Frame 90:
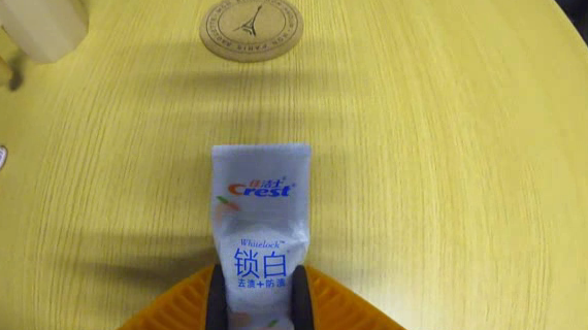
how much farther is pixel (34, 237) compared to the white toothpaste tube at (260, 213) 5.4 cm.
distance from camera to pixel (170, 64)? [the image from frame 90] 24.4 cm.
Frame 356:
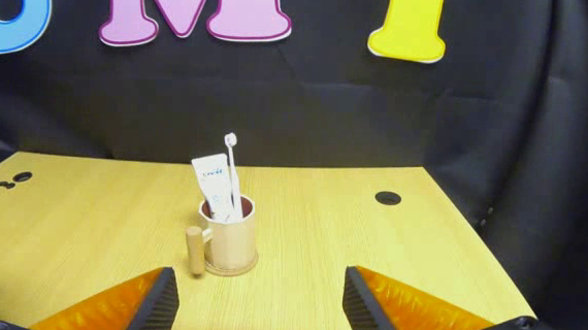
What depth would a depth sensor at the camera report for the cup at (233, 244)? 44.4 cm.
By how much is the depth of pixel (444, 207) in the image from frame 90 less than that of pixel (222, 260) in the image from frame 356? 23.8 cm.
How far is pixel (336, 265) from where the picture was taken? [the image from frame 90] 19.5 cm.
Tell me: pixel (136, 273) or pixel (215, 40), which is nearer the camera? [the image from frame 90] Pixel (136, 273).
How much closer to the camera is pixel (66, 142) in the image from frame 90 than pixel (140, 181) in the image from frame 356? 45.7 cm.
